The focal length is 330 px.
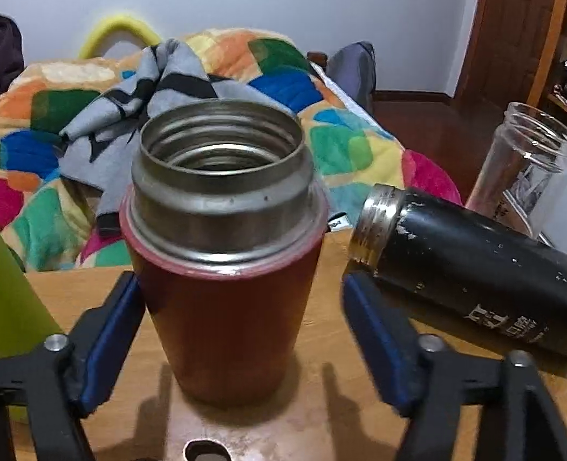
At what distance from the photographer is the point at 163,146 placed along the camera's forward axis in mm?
83

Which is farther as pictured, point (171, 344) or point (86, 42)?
point (86, 42)

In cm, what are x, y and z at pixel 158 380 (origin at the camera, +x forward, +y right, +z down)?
(15.0, -6.1, 7.9)

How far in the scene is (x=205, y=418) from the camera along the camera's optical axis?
139 millimetres

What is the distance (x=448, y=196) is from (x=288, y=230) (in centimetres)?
45.0

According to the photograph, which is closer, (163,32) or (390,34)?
(163,32)

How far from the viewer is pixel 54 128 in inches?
18.93

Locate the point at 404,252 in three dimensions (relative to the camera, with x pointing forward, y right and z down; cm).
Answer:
(17.5, 6.7, 1.3)

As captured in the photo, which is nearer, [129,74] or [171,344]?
[171,344]

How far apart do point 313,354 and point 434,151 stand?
174.6 cm

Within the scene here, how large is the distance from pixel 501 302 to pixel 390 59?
202.8cm

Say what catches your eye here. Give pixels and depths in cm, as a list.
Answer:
- upright red thermos cup [226,252]: 7.5 cm

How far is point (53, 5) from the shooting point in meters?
0.946

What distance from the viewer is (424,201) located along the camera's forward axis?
18.0 cm

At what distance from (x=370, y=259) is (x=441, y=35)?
2.277 metres

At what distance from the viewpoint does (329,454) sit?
0.430 ft

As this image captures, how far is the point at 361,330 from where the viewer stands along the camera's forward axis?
0.321 ft

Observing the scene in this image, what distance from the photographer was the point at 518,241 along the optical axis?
0.160 m
